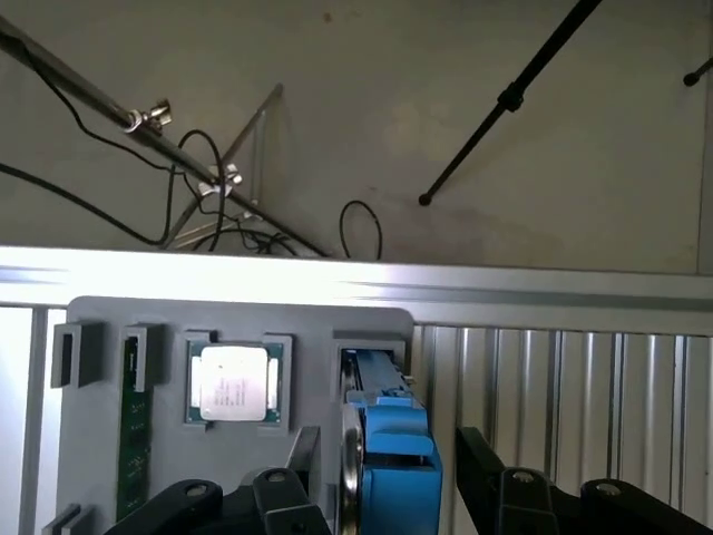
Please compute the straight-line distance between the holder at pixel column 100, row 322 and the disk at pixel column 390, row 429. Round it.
22 cm
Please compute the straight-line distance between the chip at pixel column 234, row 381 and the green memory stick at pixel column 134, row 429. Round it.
6 cm
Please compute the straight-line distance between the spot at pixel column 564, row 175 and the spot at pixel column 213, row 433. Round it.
113 cm
